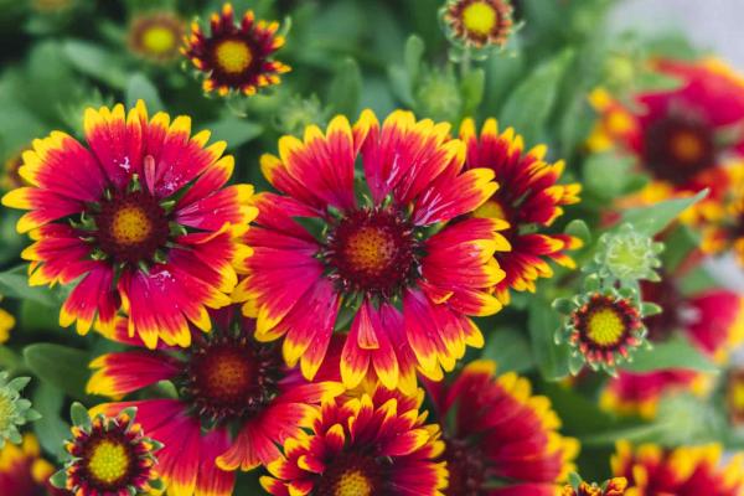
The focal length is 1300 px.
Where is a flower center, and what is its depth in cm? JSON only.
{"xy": [232, 377], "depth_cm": 35.4}
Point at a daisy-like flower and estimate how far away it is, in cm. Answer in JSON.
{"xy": [372, 249], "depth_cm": 34.7}
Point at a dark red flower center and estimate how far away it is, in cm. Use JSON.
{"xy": [371, 252], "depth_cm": 34.7}
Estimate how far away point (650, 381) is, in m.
0.48
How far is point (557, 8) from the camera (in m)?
0.50
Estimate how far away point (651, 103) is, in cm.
50.0
